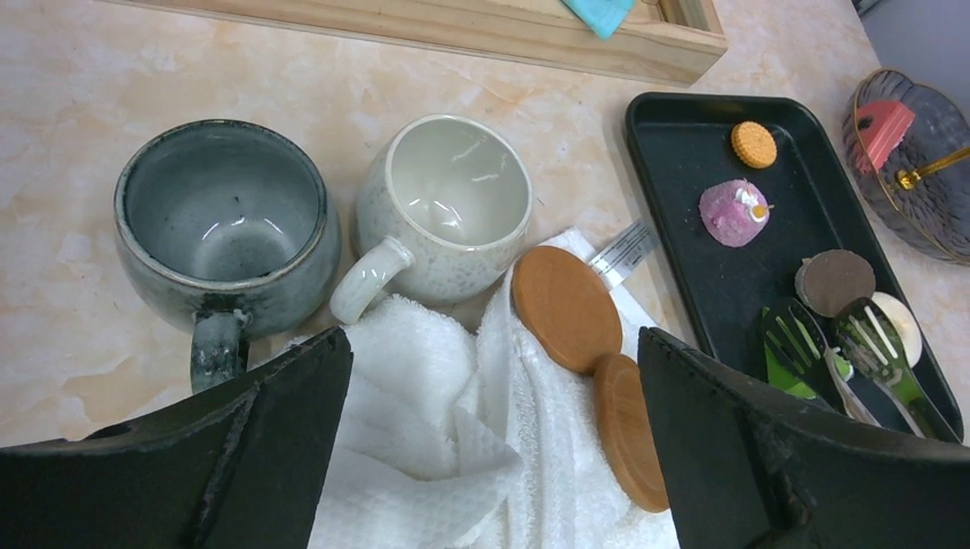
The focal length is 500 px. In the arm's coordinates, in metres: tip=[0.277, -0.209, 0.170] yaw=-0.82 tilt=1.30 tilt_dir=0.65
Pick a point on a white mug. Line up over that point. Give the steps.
White mug: at (440, 200)
Where the gripper would land: (424, 393)
Gap right in the image ≈ 0.011 m
Gap up in the image ≈ 0.131 m
Image right, in the arm's axes = (cos(yaw), sin(yaw)) = (cos(-0.82), sin(-0.82)) = (0.682, -0.731)
Image up, in the arm's axes = (-sin(yaw), cos(yaw)) = (0.731, 0.682)
Move = gap right × image right + gap up × image up = 0.011 × (0.682, -0.731) + 0.131 × (0.731, 0.682) = (0.103, 0.081) m
Goal = tip + move = (0.277, -0.209) + (0.103, 0.081) = (0.380, -0.128) m
Distance to move = √(0.103² + 0.081²) = 0.131 m
Lined up to begin with (within 0.02 m)? 0.131 ≥ 0.02, so no
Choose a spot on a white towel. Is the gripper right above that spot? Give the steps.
White towel: at (423, 456)
Where the gripper would land: (424, 393)
Gap right in the image ≈ -0.001 m
Gap up in the image ≈ -0.029 m
Image right, in the arm's axes = (cos(yaw), sin(yaw)) = (cos(-0.82), sin(-0.82)) = (0.682, -0.731)
Image up, in the arm's axes = (-sin(yaw), cos(yaw)) = (0.731, 0.682)
Move = gap right × image right + gap up × image up = -0.001 × (0.682, -0.731) + (-0.029) × (0.731, 0.682) = (-0.022, -0.019) m
Goal = tip + move = (0.277, -0.209) + (-0.022, -0.019) = (0.255, -0.228) m
Distance to move = √((-0.022)² + (-0.019)²) = 0.029 m
Lined up (within 0.02 m)? 0.029 ≥ 0.02, so no
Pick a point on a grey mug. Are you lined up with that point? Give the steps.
Grey mug: at (223, 223)
Where the gripper would land: (424, 393)
Gap right in the image ≈ -0.112 m
Gap up in the image ≈ 0.094 m
Image right, in the arm's axes = (cos(yaw), sin(yaw)) = (cos(-0.82), sin(-0.82)) = (0.682, -0.731)
Image up, in the arm's axes = (-sin(yaw), cos(yaw)) = (0.731, 0.682)
Move = gap right × image right + gap up × image up = -0.112 × (0.682, -0.731) + 0.094 × (0.731, 0.682) = (-0.008, 0.146) m
Goal = tip + move = (0.277, -0.209) + (-0.008, 0.146) = (0.269, -0.063) m
Distance to move = √((-0.008)² + 0.146²) = 0.146 m
Lined up (within 0.02 m)? 0.146 ≥ 0.02, so no
